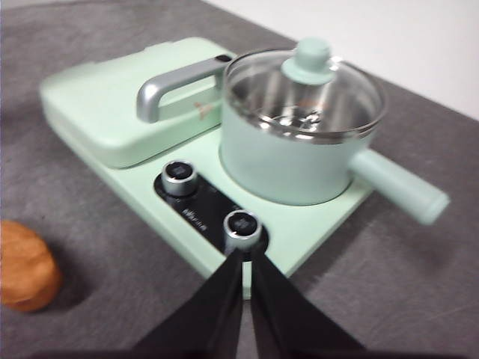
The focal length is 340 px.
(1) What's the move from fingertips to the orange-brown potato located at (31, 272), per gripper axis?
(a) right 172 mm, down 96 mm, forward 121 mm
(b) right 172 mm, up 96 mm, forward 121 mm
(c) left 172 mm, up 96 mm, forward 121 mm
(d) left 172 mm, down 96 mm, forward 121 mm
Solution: d
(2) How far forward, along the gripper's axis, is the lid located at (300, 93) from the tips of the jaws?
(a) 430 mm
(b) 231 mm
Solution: b
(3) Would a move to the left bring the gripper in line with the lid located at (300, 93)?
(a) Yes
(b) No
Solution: b
